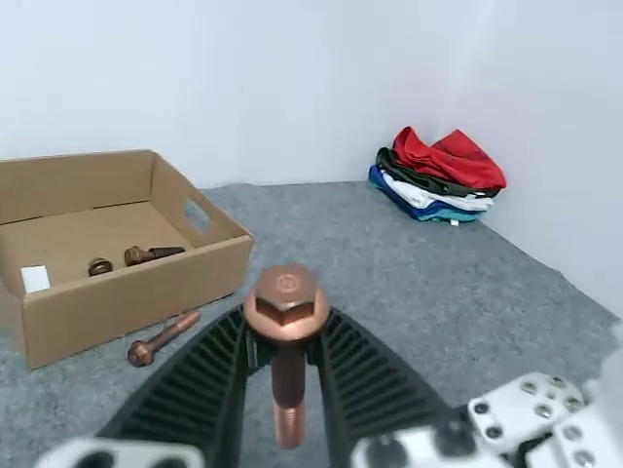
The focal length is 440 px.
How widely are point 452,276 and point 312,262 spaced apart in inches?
7.87

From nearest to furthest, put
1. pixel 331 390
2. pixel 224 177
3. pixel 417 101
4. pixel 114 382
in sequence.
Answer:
1. pixel 331 390
2. pixel 114 382
3. pixel 224 177
4. pixel 417 101

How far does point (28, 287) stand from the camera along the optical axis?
0.367 m

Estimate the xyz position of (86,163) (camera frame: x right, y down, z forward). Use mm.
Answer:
(-229, -73, 452)

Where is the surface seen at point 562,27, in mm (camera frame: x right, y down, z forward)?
(359, -293, 626)

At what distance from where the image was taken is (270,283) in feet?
0.383

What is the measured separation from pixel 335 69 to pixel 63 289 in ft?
1.515

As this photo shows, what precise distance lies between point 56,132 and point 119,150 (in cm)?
6.2

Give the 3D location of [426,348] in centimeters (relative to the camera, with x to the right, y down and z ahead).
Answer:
(12.0, 11.7, 45.1)

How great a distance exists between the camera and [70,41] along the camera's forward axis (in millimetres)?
421

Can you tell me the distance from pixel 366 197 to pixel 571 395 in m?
0.574

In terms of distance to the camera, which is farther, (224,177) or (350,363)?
(224,177)

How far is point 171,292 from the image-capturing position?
0.367m

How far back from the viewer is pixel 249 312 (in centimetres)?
11.7

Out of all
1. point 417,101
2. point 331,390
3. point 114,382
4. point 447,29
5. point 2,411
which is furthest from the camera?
point 417,101

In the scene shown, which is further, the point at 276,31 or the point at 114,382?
the point at 276,31

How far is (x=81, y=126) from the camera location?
47.0 cm

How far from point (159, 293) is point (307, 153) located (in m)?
0.375

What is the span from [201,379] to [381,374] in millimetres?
39

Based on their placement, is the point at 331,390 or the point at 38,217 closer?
the point at 331,390

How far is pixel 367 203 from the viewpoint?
0.704 metres

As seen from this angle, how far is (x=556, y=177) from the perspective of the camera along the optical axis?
2.179 ft

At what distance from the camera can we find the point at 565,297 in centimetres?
62.8
